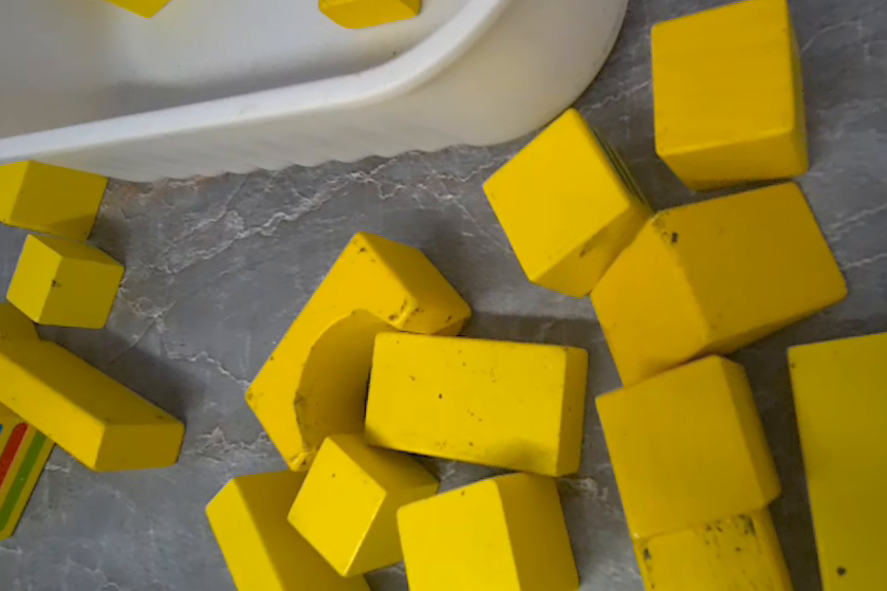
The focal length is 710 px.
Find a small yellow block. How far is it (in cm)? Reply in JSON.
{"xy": [488, 560], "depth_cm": 16.2}
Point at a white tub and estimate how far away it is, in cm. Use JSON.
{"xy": [179, 75], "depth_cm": 27.5}
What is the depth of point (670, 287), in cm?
15.4
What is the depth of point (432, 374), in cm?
19.2
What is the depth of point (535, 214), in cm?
17.0
